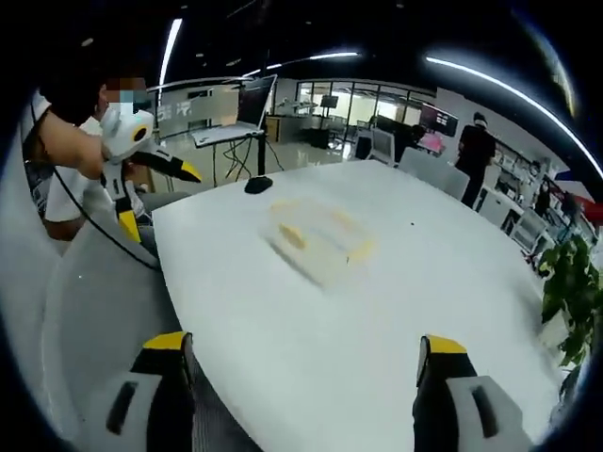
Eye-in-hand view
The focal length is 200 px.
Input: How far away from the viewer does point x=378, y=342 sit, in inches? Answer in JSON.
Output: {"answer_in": 9.5}
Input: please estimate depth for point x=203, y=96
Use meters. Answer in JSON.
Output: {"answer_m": 4.109}
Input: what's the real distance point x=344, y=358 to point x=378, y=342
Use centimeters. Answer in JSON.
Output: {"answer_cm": 5.7}
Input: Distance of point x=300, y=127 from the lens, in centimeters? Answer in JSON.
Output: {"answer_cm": 468.4}
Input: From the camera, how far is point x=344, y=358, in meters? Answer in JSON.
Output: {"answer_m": 0.222}
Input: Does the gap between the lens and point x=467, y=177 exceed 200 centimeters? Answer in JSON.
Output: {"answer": false}
